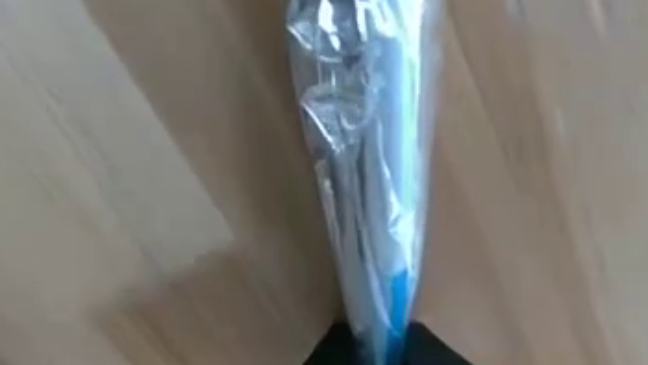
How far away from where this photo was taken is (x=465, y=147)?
94 millimetres

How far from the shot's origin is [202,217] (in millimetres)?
98

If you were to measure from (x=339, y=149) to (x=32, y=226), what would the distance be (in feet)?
0.17

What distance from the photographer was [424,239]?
0.328 ft

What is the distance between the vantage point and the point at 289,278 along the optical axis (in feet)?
0.34

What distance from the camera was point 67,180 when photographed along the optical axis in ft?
0.31

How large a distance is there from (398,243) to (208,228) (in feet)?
0.10

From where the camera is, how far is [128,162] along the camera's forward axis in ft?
0.31

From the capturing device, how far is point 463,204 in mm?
98

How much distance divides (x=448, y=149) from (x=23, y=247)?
7.1 centimetres

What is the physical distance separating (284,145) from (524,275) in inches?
1.86

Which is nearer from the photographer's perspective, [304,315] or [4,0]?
[4,0]

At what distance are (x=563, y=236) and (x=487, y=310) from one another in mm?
18

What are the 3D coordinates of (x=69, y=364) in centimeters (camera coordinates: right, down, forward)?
(-4.7, 3.4, 10.8)

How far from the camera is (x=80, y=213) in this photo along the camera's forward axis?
97 millimetres

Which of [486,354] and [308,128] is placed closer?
[308,128]

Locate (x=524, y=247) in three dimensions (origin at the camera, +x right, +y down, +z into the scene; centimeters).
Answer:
(3.4, 1.1, 10.1)

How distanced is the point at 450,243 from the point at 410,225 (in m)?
0.01

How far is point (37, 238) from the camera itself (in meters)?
0.10

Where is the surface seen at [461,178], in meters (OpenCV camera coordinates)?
(0.022, 0.000, 0.096)
